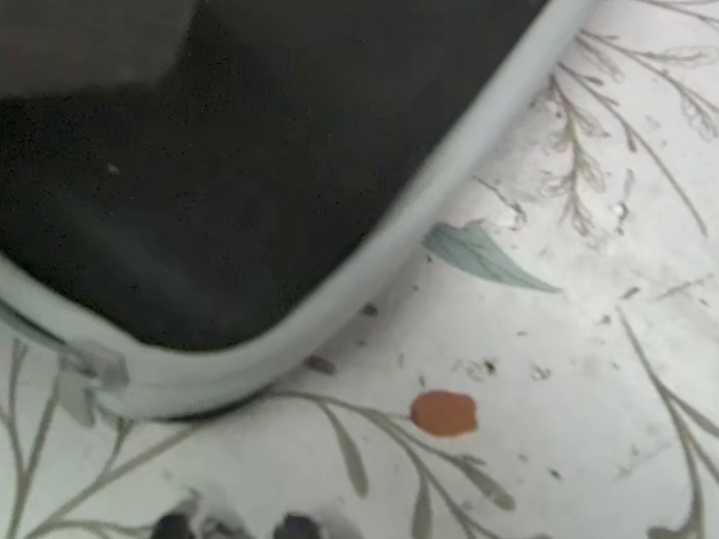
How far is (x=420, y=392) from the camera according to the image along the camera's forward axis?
5.09 inches

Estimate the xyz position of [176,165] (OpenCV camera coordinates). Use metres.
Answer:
(-0.027, -0.014, 0.100)

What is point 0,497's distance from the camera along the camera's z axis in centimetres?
10.7

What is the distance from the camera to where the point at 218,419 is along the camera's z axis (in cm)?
12.0

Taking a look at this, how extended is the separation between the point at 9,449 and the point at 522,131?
11.9 cm

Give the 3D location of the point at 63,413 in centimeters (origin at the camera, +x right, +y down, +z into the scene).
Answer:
(-4.9, 2.2, 11.5)

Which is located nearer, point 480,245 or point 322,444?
point 322,444

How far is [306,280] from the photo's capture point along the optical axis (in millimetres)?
99

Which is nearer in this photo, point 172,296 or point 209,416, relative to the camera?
point 172,296

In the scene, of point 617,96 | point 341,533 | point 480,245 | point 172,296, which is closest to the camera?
point 172,296

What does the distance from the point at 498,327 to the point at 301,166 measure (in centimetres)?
5.3

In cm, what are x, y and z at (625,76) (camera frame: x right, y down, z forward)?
(6.2, -4.4, 17.7)

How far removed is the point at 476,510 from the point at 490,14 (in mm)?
77

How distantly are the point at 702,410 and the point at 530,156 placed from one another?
0.177 ft

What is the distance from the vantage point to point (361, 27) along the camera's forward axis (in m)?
0.118

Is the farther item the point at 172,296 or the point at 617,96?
the point at 617,96

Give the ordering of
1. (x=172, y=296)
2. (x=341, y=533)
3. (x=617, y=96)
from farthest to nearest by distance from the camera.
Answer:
(x=617, y=96) > (x=341, y=533) > (x=172, y=296)

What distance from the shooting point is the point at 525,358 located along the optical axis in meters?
0.136

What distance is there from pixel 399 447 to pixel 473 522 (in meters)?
0.015

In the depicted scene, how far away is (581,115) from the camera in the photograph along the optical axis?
16.8cm

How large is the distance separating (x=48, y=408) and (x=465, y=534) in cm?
6.9

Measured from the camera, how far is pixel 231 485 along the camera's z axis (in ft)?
0.379

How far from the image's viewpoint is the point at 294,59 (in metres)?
0.113
